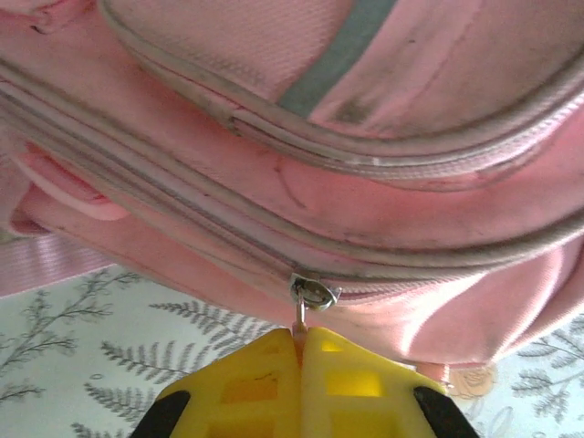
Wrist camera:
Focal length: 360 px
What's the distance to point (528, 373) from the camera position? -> 20.2 centimeters.
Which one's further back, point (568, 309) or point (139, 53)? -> Point (568, 309).
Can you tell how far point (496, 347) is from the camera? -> 12.1 centimeters.
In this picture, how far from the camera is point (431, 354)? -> 12.3 centimeters.
